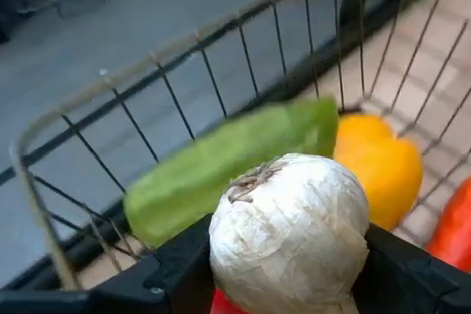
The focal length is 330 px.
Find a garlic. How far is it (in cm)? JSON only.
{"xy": [290, 239], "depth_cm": 7.5}
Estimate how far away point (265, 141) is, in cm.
16.2
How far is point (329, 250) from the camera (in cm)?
7.6
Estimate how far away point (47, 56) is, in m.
1.758
